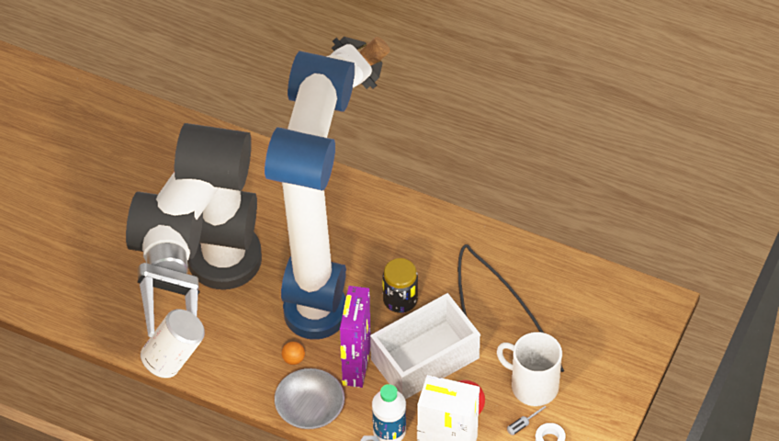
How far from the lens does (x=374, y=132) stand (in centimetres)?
594.5

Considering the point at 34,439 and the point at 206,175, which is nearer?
the point at 34,439

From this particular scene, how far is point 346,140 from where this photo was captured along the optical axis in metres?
5.934

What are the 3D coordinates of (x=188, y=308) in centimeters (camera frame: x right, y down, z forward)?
(-35.5, 15.5, 449.4)

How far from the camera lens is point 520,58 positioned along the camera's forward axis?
607.0cm

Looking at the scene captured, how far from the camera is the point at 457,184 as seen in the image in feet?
19.220

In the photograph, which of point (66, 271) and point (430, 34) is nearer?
point (66, 271)

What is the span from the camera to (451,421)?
444.7cm

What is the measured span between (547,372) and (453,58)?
167.0 cm

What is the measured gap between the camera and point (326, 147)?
4.257 metres

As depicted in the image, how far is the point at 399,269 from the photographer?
4688mm

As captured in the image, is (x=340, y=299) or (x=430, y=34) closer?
(x=340, y=299)

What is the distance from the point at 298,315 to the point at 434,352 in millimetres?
262

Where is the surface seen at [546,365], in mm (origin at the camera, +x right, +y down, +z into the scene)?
(287, 265, 4662)

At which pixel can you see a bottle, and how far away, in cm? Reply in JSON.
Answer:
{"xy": [389, 414], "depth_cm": 450.8}

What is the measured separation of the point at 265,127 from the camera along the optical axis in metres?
5.957

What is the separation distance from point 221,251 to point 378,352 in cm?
35.9

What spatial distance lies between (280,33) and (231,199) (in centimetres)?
156.8
